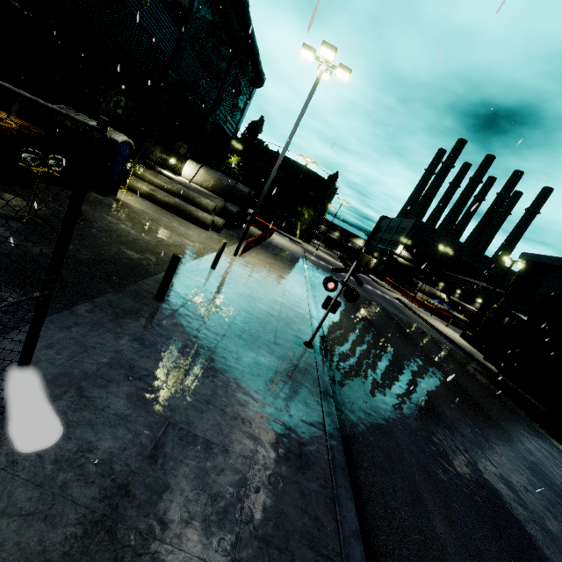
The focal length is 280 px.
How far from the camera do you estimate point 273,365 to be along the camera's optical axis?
639 cm

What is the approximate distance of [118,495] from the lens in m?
2.73

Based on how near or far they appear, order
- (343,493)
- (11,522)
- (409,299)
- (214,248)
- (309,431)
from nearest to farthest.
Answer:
(11,522) → (343,493) → (309,431) → (214,248) → (409,299)

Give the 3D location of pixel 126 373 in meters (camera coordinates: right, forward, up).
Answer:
(-2.28, 4.16, -1.37)

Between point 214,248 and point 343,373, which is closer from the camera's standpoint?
point 343,373

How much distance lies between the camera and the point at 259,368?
6008 millimetres

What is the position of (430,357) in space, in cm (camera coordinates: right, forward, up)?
(863, 1620, -443)

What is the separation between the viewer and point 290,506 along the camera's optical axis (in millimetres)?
3484

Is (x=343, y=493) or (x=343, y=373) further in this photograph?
(x=343, y=373)

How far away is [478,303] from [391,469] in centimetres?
4930

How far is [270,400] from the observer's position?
5.19 metres

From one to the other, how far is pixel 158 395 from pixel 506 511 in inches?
301

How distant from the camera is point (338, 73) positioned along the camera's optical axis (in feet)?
41.6

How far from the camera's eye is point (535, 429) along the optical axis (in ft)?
42.4

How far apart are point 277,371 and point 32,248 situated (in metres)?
6.13

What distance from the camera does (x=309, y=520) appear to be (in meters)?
3.44

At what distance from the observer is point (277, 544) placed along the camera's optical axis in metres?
3.01

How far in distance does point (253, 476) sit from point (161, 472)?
1.16m

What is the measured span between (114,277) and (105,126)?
539 cm

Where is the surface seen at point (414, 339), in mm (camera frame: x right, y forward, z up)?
(8958, 18922, -3932)

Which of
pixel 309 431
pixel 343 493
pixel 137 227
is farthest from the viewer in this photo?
pixel 137 227

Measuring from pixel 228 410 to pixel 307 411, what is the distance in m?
1.73

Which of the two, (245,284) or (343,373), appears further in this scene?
(245,284)
